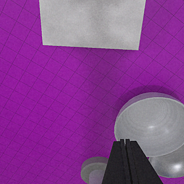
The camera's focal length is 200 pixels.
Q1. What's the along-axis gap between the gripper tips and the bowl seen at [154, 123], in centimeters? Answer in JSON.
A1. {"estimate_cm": 28.4}

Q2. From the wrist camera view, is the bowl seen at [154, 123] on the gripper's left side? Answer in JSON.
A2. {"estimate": false}

